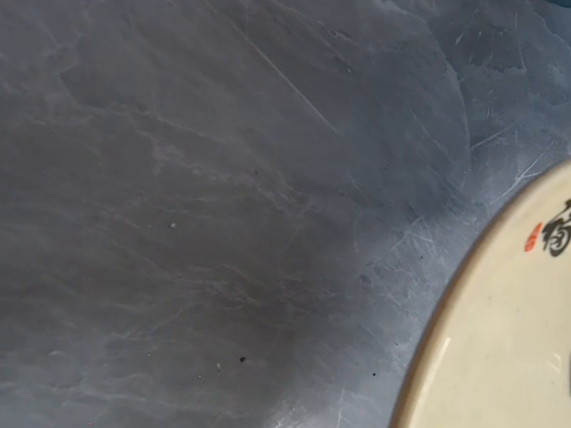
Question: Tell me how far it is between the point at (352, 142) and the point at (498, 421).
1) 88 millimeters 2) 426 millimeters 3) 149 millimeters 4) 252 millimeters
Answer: 3

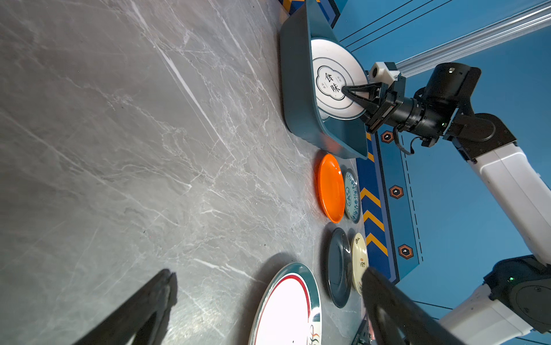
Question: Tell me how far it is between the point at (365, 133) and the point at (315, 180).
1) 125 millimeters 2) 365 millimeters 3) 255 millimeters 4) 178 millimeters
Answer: 3

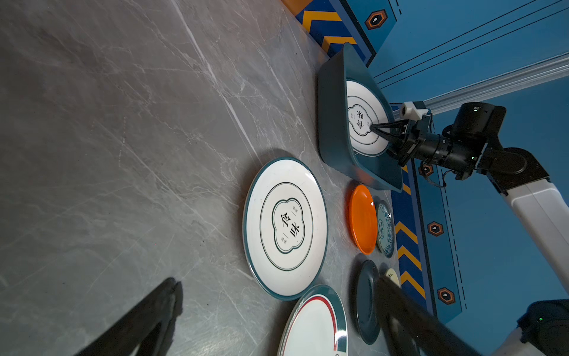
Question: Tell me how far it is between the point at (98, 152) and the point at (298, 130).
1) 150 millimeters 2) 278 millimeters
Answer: 2

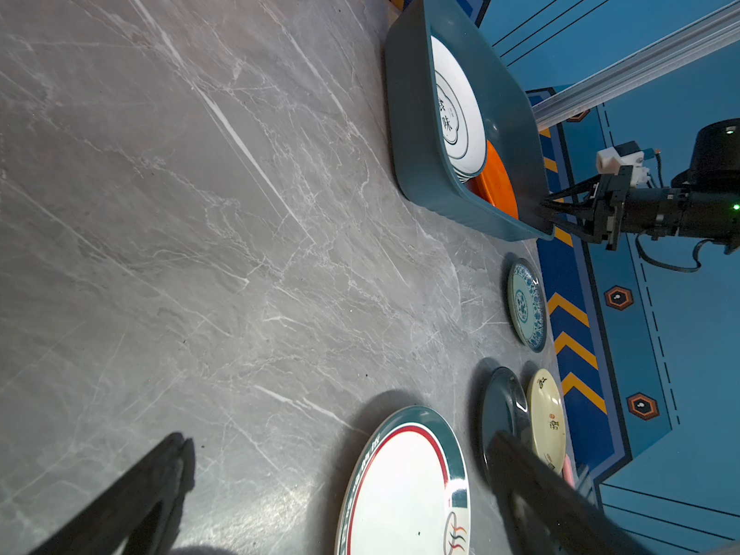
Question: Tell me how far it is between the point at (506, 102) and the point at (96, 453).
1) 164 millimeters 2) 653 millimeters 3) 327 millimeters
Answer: 2

